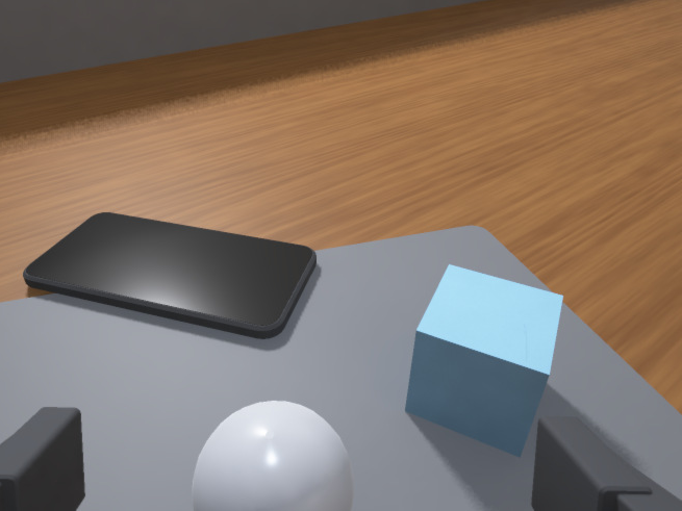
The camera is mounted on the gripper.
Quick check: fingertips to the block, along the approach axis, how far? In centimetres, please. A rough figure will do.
6cm
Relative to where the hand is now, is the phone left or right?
Left
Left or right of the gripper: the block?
Right
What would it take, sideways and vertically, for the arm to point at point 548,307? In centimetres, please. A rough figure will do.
9cm right and 1cm up
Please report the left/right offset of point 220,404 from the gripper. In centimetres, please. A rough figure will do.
4cm left
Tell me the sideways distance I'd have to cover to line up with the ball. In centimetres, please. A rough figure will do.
1cm left
